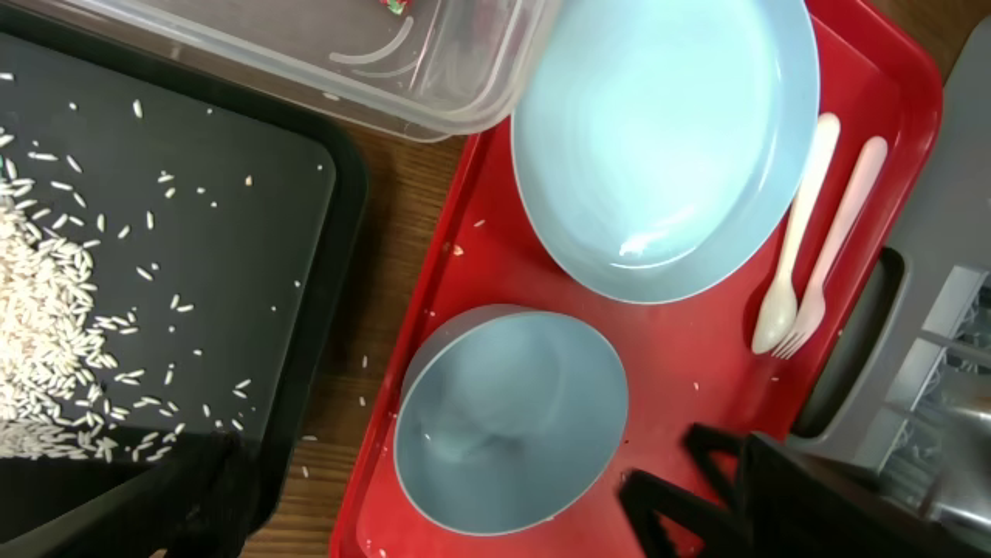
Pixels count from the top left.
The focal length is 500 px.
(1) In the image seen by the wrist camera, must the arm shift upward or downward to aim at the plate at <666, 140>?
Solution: up
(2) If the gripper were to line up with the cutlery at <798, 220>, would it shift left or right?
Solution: right
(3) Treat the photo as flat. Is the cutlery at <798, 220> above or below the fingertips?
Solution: above
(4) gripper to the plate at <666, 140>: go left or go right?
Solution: right
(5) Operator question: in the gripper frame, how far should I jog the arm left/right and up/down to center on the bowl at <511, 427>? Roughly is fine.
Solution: 9 mm right and 133 mm down
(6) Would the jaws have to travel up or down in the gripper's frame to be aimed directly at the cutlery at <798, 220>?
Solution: down
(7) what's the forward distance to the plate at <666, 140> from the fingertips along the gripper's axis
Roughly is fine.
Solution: ~208 mm
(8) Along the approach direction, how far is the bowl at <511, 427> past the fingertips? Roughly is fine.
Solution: ~155 mm
